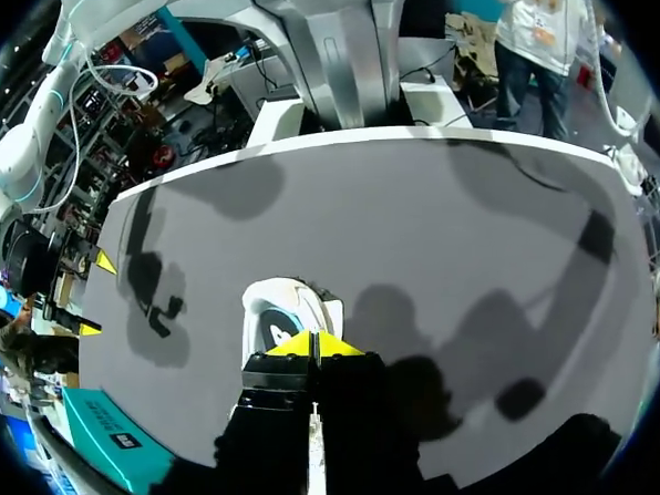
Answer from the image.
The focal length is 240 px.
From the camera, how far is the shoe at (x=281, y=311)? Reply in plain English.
The shoe at (x=281, y=311) sits about 19.8 cm away.
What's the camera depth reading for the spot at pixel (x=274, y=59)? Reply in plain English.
It's 75.3 cm away.
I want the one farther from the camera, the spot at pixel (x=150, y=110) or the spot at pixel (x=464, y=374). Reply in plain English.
The spot at pixel (x=150, y=110) is the farther one.
